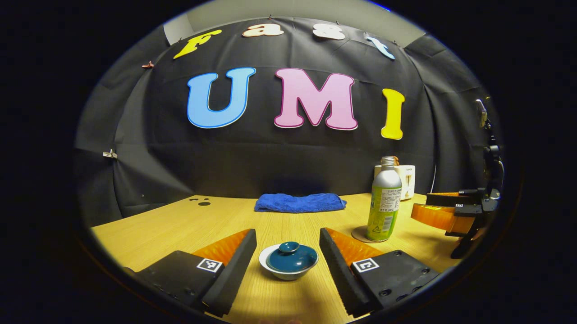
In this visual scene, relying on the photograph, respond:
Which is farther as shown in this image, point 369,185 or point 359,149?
point 369,185

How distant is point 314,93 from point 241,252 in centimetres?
63.8

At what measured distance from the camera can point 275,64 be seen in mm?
507

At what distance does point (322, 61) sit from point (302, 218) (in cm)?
77.9

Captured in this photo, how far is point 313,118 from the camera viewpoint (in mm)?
555

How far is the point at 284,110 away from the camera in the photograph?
1.791 feet

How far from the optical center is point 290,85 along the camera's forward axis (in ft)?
1.721

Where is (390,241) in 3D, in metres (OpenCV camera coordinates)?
(0.204, 0.170, 0.197)

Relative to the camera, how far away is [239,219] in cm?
39.7

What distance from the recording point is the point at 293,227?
34.2 centimetres

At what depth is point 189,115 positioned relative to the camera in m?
0.504

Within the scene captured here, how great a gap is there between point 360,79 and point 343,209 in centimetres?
68.8

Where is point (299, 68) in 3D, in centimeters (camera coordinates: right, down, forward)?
(5.5, -51.8, 51.4)

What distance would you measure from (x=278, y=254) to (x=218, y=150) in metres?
0.559

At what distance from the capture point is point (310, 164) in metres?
0.600

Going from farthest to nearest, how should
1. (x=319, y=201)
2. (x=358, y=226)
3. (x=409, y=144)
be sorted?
(x=409, y=144) → (x=319, y=201) → (x=358, y=226)

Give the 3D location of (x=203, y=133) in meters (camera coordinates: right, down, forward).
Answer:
(-0.374, -0.168, 0.542)

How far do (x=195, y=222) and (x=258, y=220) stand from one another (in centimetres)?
19.4

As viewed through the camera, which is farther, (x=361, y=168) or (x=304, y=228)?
(x=361, y=168)

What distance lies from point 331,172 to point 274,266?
0.548m

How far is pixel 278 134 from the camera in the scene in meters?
0.568

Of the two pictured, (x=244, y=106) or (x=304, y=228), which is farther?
(x=244, y=106)

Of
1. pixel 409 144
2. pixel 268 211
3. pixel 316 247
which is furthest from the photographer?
pixel 409 144
